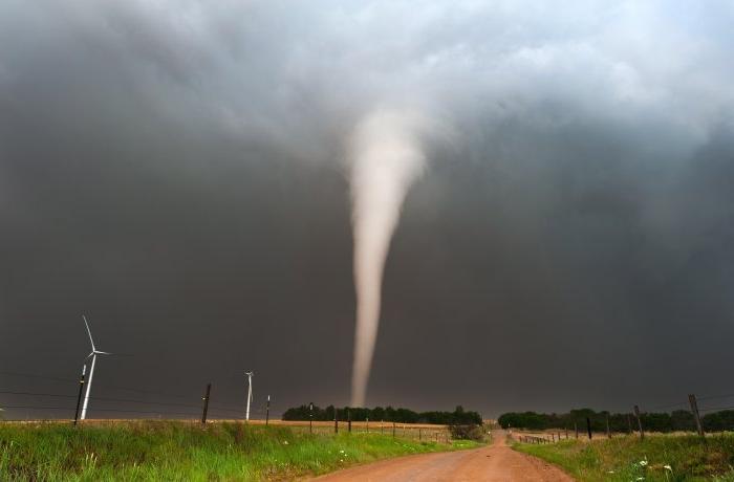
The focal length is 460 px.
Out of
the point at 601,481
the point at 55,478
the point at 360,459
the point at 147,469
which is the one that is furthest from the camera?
the point at 360,459

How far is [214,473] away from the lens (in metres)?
16.2

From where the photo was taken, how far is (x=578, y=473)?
2131cm

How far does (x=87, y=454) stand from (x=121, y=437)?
10.4ft

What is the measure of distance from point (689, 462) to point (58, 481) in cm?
2003

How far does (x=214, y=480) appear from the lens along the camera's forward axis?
1556 centimetres

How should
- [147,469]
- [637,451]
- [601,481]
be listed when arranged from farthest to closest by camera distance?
[637,451] → [601,481] → [147,469]

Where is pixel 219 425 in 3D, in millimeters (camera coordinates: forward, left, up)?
(25719, 8285, -10408)

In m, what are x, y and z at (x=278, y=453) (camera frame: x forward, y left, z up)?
(22.66, 4.39, -10.52)

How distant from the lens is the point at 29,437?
14484 mm

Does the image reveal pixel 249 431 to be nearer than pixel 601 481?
No

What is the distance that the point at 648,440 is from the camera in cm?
2569

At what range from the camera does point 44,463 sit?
12.7 m

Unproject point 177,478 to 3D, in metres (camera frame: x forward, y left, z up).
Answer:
(13.57, 5.62, -7.05)

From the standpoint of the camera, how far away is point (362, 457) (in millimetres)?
30188

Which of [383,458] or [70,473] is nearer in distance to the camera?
[70,473]

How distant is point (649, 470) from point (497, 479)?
5.83 m

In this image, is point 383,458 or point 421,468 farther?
point 383,458

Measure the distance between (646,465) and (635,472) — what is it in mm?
1324

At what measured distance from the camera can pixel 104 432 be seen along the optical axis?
1745 cm

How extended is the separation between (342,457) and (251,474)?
10989 mm

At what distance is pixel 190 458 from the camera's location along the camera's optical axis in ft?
58.1

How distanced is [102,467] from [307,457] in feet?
40.1
